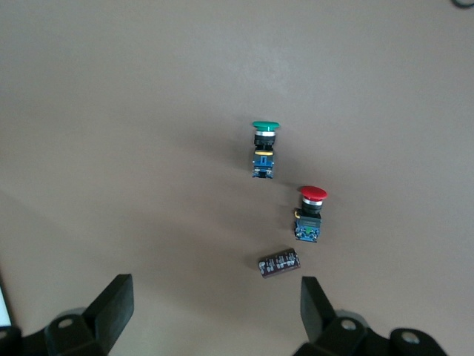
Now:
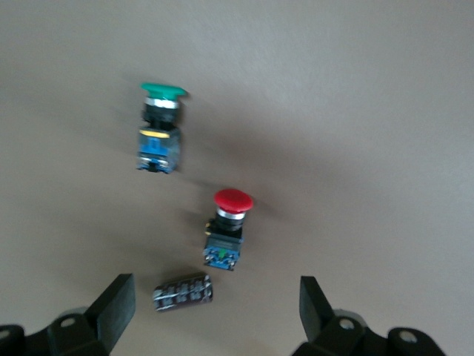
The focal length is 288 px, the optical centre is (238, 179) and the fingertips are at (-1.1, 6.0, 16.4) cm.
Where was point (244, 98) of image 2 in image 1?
[316, 125]
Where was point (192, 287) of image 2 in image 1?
[287, 257]
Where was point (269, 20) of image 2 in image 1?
[330, 75]
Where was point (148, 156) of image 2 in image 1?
[259, 168]
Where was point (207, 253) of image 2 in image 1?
[298, 231]
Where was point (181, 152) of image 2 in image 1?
[275, 164]
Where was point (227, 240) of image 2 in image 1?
[312, 220]
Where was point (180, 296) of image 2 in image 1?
[279, 264]
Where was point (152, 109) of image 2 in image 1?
[261, 138]
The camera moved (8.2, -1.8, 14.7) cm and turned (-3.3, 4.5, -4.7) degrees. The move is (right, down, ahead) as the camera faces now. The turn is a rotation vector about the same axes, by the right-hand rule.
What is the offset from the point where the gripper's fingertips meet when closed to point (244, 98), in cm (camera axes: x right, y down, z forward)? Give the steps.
Same point in image 1: (316, 125)
Lens distortion: small
Corrected for the turn = (316, 125) rotated by (3.3, -4.5, 4.7) degrees = (298, 114)
Disparity in x = 298 - 244 = 54 px
Pixels from centre = 298 - 238 = 60 px
Depth = (focal length × move right - pixels from centre × move ahead) / disparity = (288 × 8.2 - 60 × 14.7) / 54 = (2361.6 - 882) / 54 = 1479.6 / 54 = 27.4 cm
Right of the camera = (x - centre x) × depth / focal length = (244 - 238) × 27.4 / 288 = 0.6 cm
Down from the camera = (y - centre y) × depth / focal length = (98 - 179) × 27.4 / 288 = -7.7 cm
Offset = (right, down, depth) - fingertips = (0.6, -7.7, 27.4) - (-1.1, 6.0, 16.4) = (1.7, -13.7, 11.0) cm
If I closed now, would that point be between the fingertips? no
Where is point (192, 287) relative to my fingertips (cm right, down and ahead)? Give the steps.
Same point in image 1: (287, 257)
Lens distortion: small
Corrected for the turn = (287, 257) rotated by (3.3, -4.5, 4.7) degrees = (258, 242)
Disparity in x = 258 - 192 = 66 px
Pixels from centre = 258 - 238 = 20 px
Depth = (focal length × move right - pixels from centre × move ahead) / disparity = (288 × 8.2 - 20 × 14.7) / 66 = (2361.6 - 294) / 66 = 2067.6 / 66 = 31.3 cm
Right of the camera = (x - centre x) × depth / focal length = (192 - 238) × 31.3 / 288 = -5.0 cm
Down from the camera = (y - centre y) × depth / focal length = (287 - 179) × 31.3 / 288 = 11.7 cm
Offset = (right, down, depth) - fingertips = (-5.0, 11.7, 31.3) - (-1.1, 6.0, 16.4) = (-3.9, 5.7, 14.9) cm
If I closed now, would that point be between the fingertips? no
